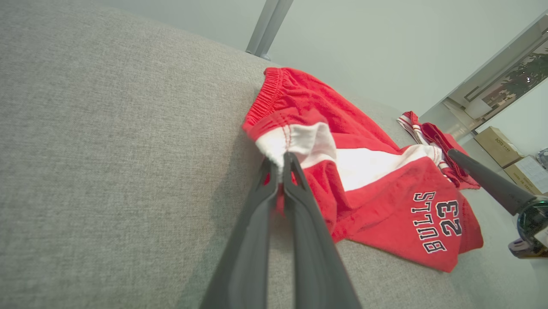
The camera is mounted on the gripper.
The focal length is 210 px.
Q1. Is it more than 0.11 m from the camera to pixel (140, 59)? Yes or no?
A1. yes

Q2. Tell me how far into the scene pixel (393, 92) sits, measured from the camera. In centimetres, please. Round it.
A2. It's about 92 cm away.

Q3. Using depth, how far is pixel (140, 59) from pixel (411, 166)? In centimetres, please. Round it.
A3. About 27 cm, straight-line.

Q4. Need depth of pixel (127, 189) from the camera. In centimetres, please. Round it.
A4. The camera is 11 cm from pixel (127, 189).

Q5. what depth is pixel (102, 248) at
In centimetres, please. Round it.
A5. 9 cm from the camera.

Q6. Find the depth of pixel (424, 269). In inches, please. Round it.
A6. Approximately 8 in.

